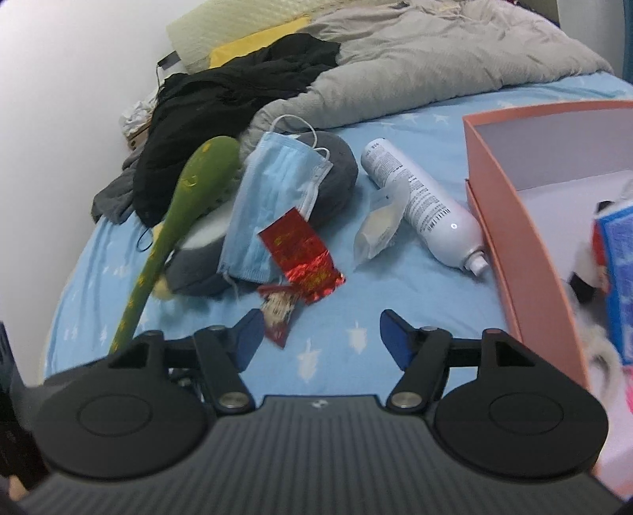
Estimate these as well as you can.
Input: length the red foil tea packet at (300,252) please
Round it.
Output: approximately 10 centimeters
Input: need distance the long green plush stalk at (207,174) to the orange box at (541,165)
Round it.
Output: approximately 41 centimeters
Input: Planning a pinch grasp: is the red foil tea packet at (300,252) narrower than the 12 centimeters finger gap? Answer yes or no.
Output: yes
